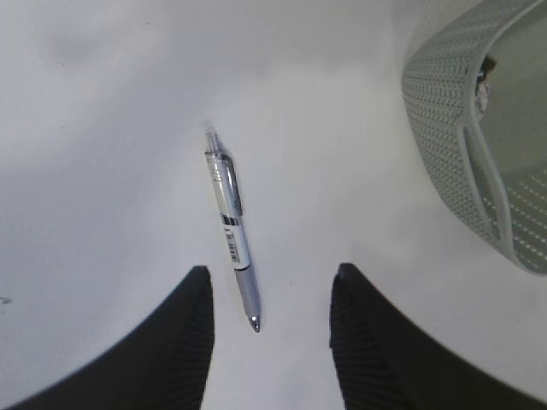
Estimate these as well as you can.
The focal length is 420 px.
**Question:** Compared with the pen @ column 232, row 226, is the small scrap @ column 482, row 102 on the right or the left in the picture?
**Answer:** Right.

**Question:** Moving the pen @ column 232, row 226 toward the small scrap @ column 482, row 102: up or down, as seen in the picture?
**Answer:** Up.

